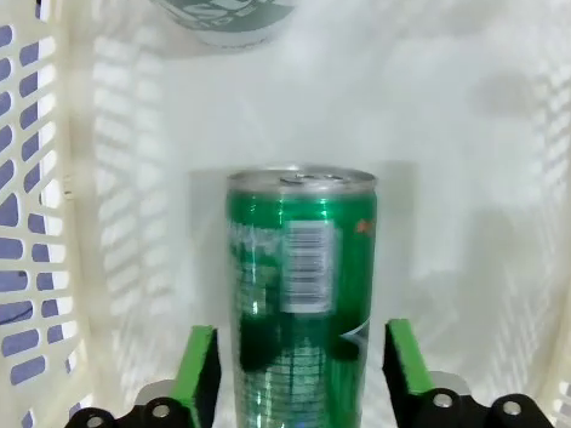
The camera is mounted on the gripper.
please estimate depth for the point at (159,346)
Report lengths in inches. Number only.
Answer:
7.5
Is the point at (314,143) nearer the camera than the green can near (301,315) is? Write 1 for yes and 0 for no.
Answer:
0
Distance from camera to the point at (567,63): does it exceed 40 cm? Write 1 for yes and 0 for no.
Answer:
0
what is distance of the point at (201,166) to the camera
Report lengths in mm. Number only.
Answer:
174
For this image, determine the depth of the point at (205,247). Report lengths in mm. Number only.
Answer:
182
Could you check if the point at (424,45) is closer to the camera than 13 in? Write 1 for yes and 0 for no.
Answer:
1
